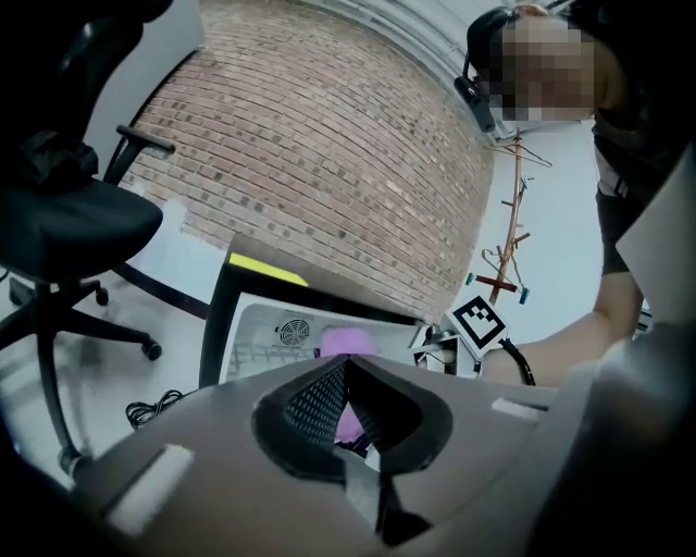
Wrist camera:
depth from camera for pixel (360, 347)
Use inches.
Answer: Approximately 8.1 in.
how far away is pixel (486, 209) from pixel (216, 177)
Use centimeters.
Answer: It comes to 208.5 cm.
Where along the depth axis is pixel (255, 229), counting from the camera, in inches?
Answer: It's about 27.5 in away.
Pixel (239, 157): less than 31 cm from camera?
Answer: Nope
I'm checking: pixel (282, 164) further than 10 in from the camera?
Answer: Yep
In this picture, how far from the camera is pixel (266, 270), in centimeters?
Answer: 15.3 cm.
